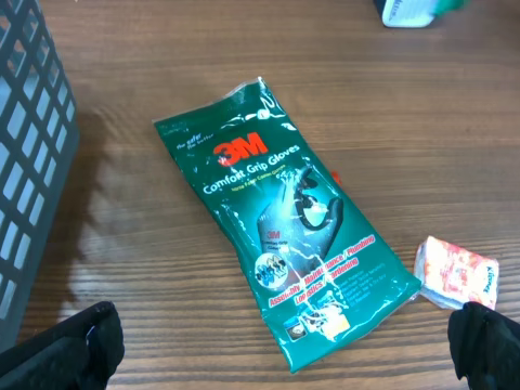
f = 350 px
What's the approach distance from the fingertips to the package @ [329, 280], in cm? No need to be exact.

Close to 18 cm.

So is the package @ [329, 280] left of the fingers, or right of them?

Right, judging by the image.

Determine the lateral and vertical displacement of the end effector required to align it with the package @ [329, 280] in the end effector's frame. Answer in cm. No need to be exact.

Move 4 cm right and 13 cm down.

